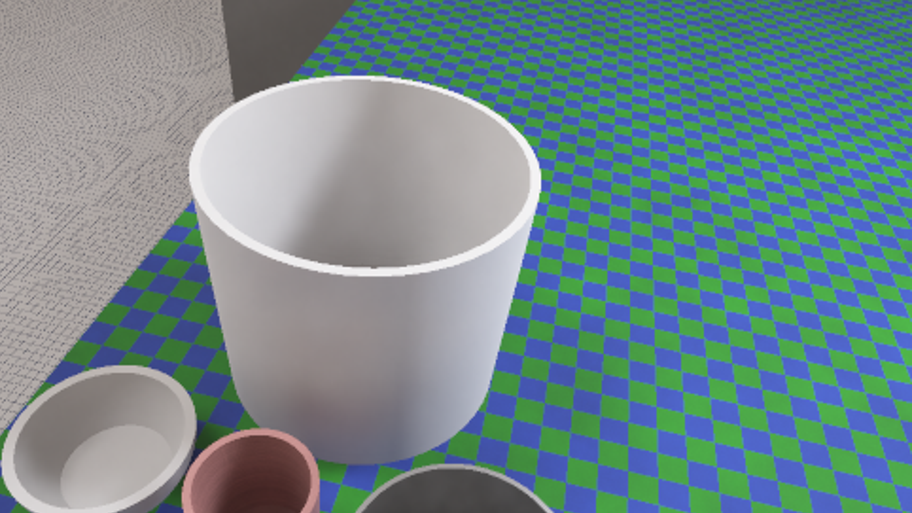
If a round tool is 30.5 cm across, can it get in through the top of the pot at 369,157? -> No
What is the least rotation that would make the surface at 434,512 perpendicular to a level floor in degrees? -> 2°
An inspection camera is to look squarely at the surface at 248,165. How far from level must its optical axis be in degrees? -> 1°
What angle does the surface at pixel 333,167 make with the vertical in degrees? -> 1°
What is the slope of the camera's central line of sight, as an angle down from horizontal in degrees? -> 41°
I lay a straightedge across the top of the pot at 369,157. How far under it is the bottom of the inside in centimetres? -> 13.0 cm
